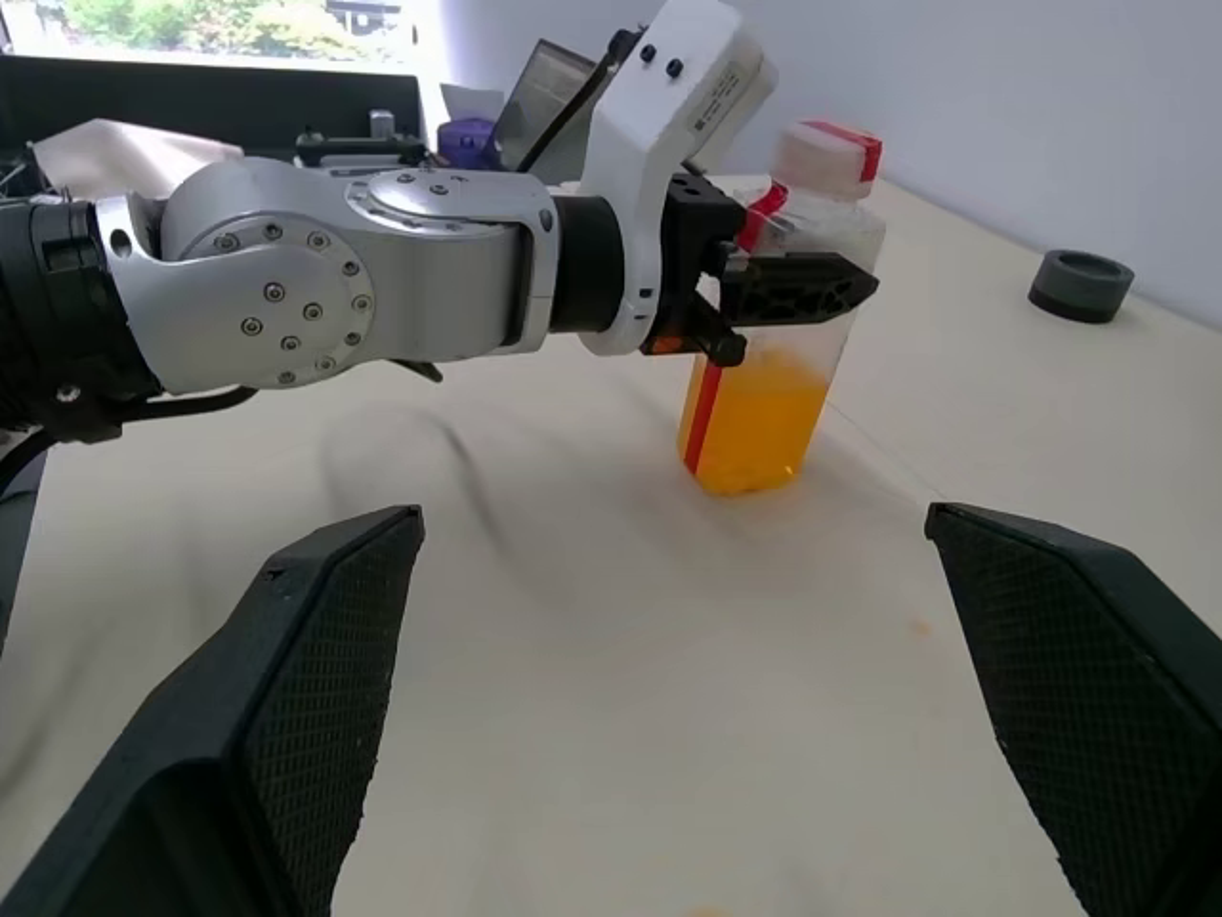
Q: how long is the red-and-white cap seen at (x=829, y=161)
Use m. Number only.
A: 0.039
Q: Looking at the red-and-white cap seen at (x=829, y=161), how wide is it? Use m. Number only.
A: 0.027
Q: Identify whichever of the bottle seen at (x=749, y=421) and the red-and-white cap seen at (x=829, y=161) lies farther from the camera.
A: bottle
